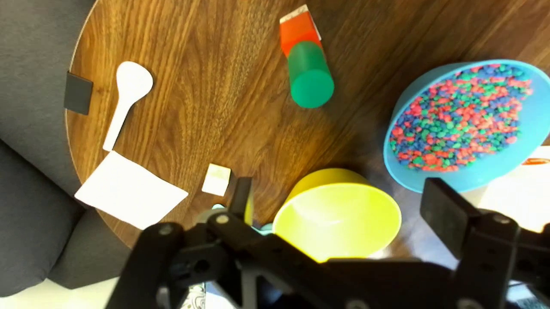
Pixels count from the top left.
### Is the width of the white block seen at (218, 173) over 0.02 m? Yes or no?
Yes.

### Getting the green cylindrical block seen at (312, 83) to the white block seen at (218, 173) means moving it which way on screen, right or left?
Left.

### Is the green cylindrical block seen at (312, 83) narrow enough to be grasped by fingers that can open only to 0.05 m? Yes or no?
Yes.

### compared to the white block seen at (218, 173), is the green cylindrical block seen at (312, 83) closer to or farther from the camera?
Closer.

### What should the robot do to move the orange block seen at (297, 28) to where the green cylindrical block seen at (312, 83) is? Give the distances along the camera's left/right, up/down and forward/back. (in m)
0.006 m right / 0.060 m down / 0.062 m back.

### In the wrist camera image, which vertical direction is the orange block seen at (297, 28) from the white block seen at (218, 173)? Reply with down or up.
Up.

